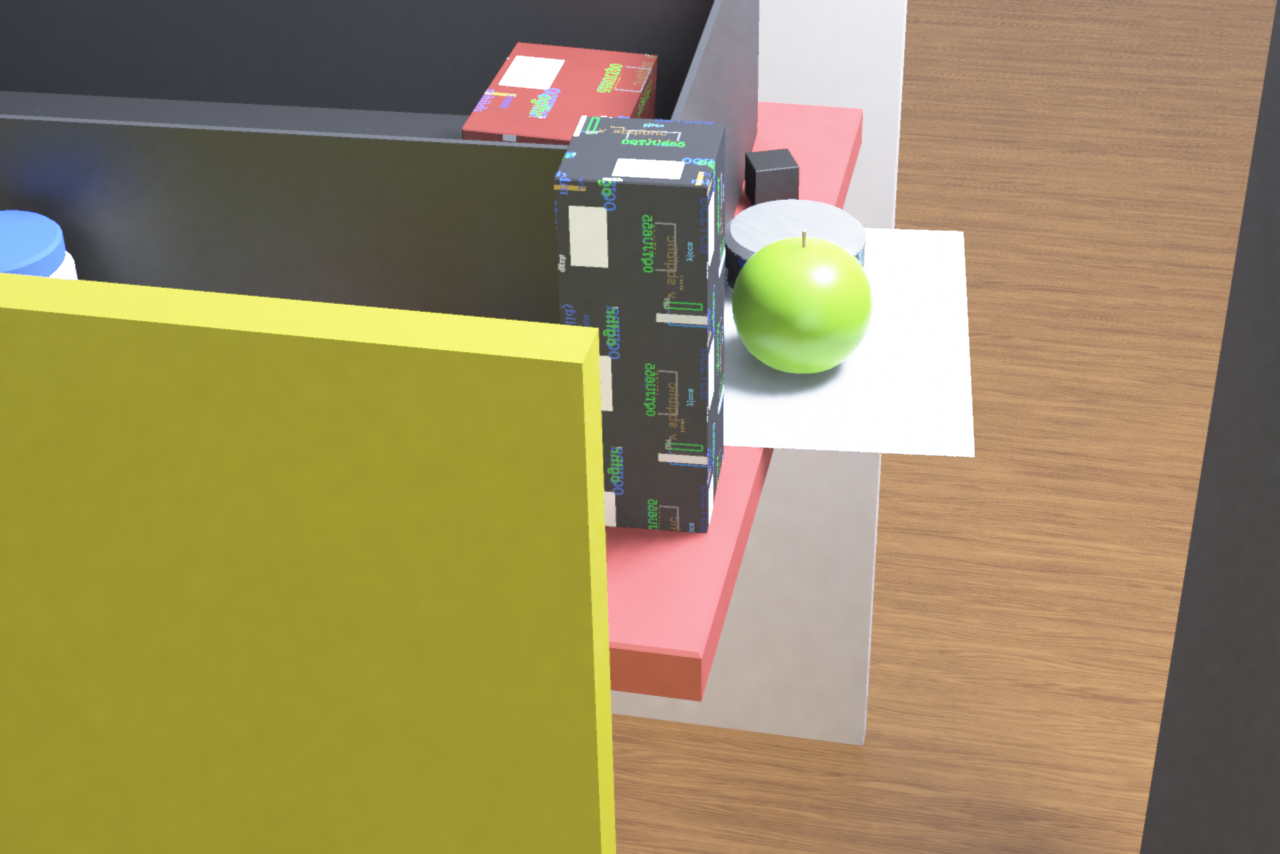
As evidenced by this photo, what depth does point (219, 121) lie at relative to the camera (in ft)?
4.683

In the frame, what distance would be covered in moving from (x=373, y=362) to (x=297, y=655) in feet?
0.397

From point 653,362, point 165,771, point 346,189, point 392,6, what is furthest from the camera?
point 392,6

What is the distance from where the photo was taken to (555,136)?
1.196 m

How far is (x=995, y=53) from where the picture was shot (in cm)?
346.8

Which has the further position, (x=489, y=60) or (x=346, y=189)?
(x=489, y=60)

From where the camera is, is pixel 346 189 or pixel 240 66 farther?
pixel 240 66

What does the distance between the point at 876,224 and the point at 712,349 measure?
0.749m

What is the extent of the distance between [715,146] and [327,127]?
1.802 feet

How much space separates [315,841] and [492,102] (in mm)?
639

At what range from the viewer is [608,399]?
970 millimetres

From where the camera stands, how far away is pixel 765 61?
163.1 cm

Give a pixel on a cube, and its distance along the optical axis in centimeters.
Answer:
(771, 176), 129.0 centimeters

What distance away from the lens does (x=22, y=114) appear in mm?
1444

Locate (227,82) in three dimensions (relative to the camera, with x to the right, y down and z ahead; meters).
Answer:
(-0.296, -0.247, 1.446)

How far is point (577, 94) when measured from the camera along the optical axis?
1.259 metres

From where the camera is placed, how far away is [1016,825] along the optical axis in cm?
190.2

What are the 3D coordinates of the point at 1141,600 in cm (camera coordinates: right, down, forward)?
(54.4, 18.8, 218.6)
